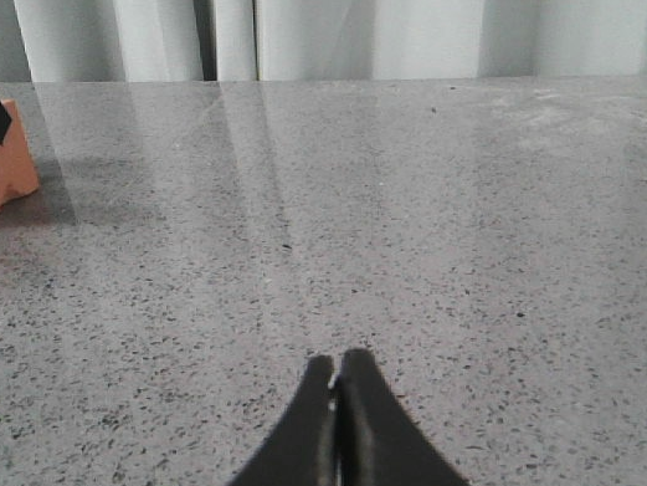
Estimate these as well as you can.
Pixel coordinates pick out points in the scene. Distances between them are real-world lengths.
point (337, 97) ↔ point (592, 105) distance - 22.6 cm
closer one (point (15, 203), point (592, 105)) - point (15, 203)
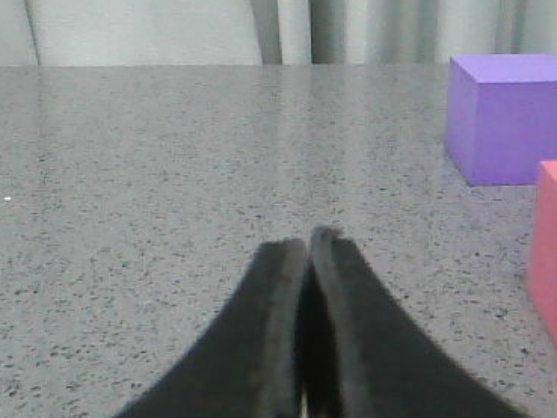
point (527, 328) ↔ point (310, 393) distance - 20.5 cm
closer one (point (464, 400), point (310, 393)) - point (464, 400)
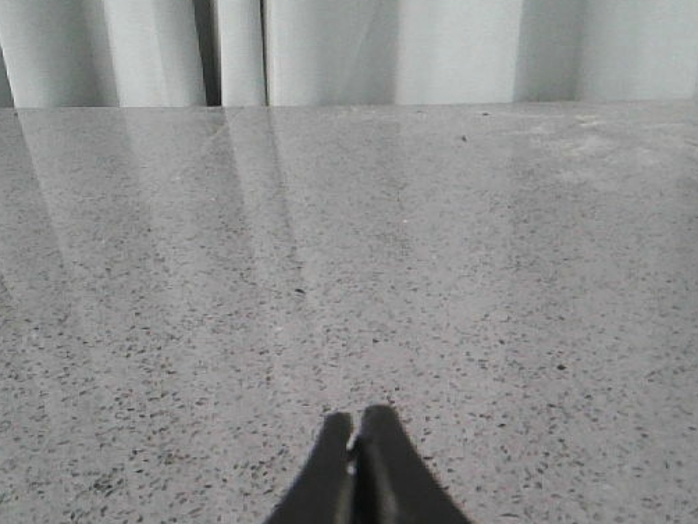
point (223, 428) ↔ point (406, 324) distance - 9.5 cm
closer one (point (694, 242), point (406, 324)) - point (406, 324)
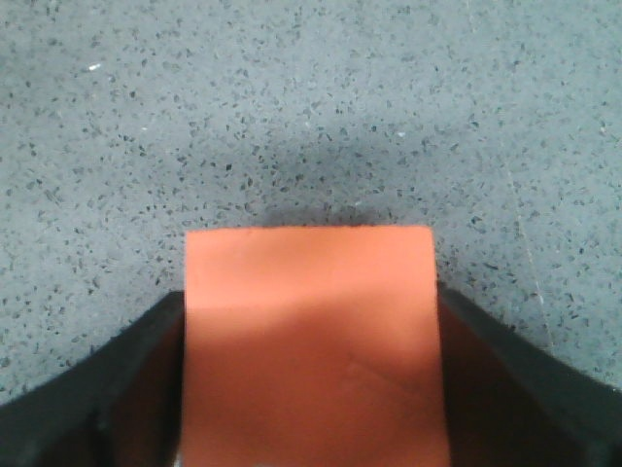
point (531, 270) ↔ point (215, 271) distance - 12.6 cm
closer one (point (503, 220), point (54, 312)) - point (54, 312)
